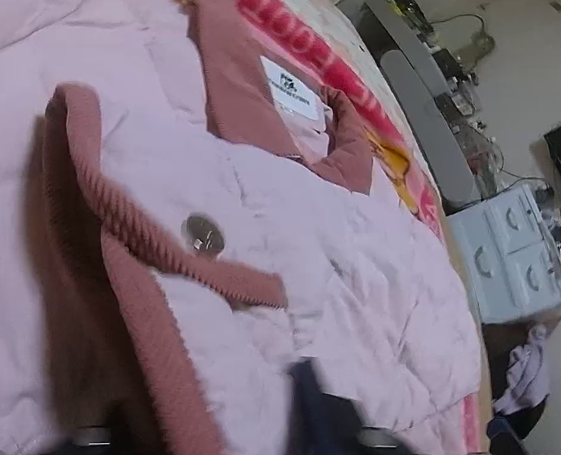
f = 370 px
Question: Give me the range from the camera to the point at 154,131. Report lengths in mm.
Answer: 135mm

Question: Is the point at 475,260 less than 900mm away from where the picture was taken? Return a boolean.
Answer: false

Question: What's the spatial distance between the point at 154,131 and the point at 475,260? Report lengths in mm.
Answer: 1592mm

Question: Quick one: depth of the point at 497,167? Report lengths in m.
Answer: 1.680m

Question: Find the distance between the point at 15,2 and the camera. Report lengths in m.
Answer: 0.119m

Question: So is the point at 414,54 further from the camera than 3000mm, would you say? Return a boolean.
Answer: false

